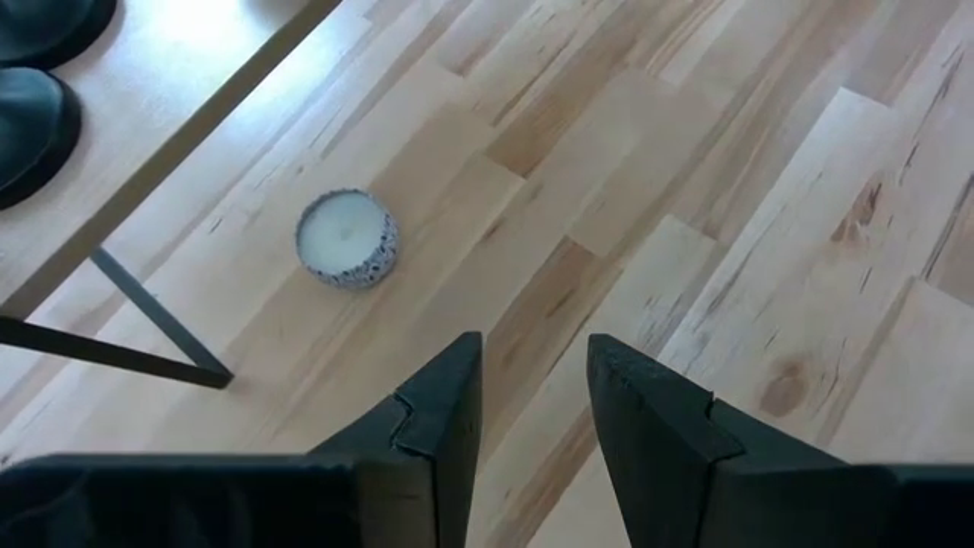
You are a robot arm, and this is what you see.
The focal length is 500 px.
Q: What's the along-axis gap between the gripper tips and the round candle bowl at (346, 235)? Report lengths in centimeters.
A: 19.9 cm
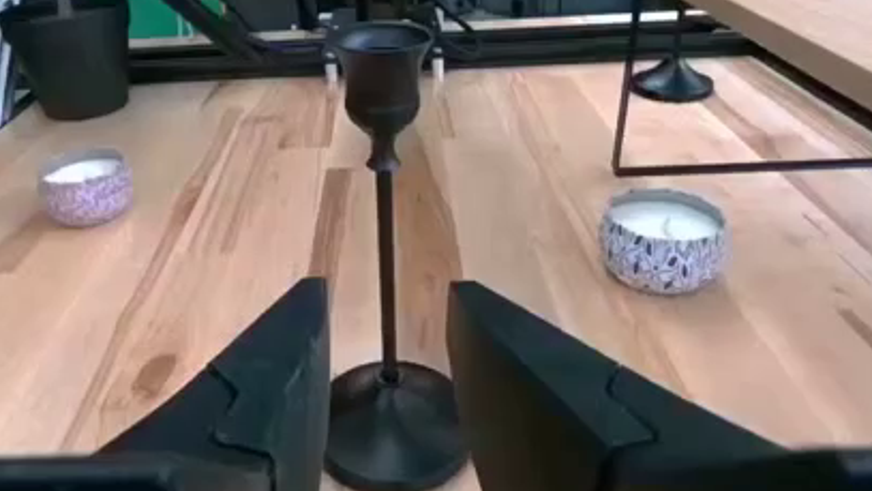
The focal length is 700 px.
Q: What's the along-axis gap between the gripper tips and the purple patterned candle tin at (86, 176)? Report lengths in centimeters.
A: 34.4 cm
